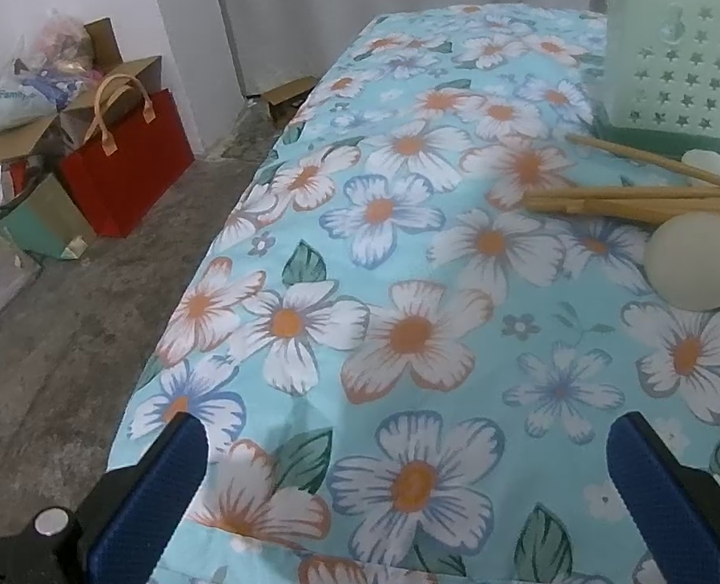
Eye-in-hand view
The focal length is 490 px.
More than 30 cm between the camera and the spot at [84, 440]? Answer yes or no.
yes
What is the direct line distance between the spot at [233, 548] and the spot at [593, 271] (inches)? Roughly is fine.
8 in
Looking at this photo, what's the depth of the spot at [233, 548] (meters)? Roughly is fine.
0.17 m
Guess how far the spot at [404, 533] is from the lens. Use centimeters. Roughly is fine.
17 cm
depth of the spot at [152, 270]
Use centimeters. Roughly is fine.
105 cm
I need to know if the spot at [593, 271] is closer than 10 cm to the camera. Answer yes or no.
no
